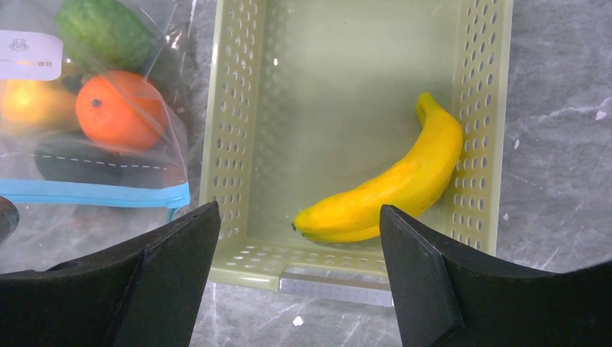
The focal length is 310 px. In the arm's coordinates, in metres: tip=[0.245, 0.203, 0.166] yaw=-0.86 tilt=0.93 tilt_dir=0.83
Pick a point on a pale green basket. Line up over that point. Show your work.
Pale green basket: pixel (325, 64)
Going straight down, the gripper lands at: (325, 202)
Gap right in the image ≈ -0.006 m
Gap up in the image ≈ 0.132 m
Image right, in the arm's axes = (cos(yaw), sin(yaw)) = (cos(-0.86), sin(-0.86)) = (0.652, -0.758)
Image up, in the arm's axes = (-sin(yaw), cos(yaw)) = (0.758, 0.652)
Move = gap right · image right + gap up · image up = -0.006 · (0.652, -0.758) + 0.132 · (0.758, 0.652) = (0.096, 0.091) m
Target = tip + move = (0.245, 0.203) + (0.096, 0.091) = (0.341, 0.294) m
Distance to move = √(0.096² + 0.091²) = 0.132 m
Lined up before the move (within 0.02 m)? 0.132 ≥ 0.02, so no
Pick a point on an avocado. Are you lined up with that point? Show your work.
Avocado: pixel (105, 35)
Going straight down, the gripper lands at: (325, 202)
Gap right in the image ≈ -0.190 m
Gap up in the image ≈ 0.143 m
Image right, in the arm's axes = (cos(yaw), sin(yaw)) = (cos(-0.86), sin(-0.86)) = (0.652, -0.758)
Image up, in the arm's axes = (-sin(yaw), cos(yaw)) = (0.758, 0.652)
Move = gap right · image right + gap up · image up = -0.190 · (0.652, -0.758) + 0.143 · (0.758, 0.652) = (-0.015, 0.237) m
Target = tip + move = (0.245, 0.203) + (-0.015, 0.237) = (0.230, 0.440) m
Distance to move = √((-0.015)² + 0.237²) = 0.237 m
Lined up (within 0.02 m)? 0.237 ≥ 0.02, so no
